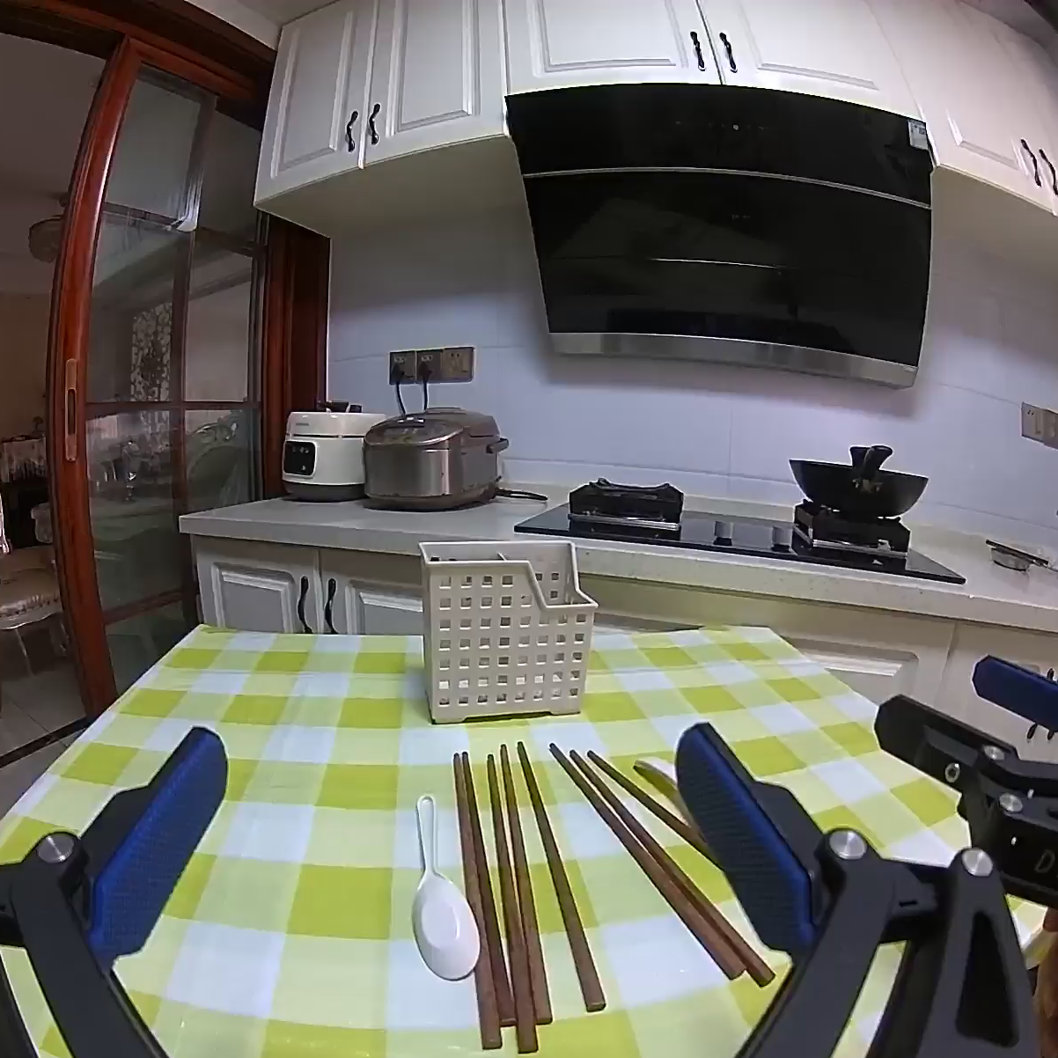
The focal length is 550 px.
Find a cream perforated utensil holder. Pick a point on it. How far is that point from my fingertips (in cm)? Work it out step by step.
Where the fingertips would meet: pixel (451, 721), depth ≈ 13.1 cm
Cream perforated utensil holder: pixel (506, 635), depth ≈ 45.4 cm
Ahead = object depth − fingertip depth = 45.4 − 13.1 = 32.3 cm
Right of the fingertips ≈ 4.5 cm
Down from the fingertips ≈ 1.2 cm
Straight-line distance = √(ahead² + right² + down²) = √(32.3² + 4.5² + 1.2²) = 32.6 cm
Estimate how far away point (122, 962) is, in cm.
19.4
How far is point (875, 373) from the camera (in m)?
0.892
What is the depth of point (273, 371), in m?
1.491
